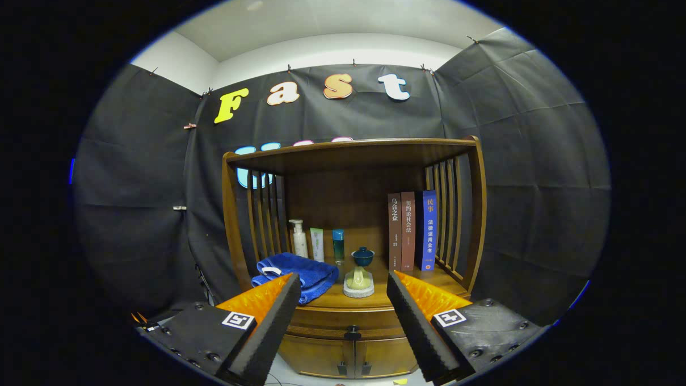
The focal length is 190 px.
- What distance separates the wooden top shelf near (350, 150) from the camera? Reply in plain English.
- I'd say 0.368 meters.
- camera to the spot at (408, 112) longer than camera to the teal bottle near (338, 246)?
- yes
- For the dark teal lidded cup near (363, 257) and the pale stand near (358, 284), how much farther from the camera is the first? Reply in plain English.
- I'd say 0.160 meters.
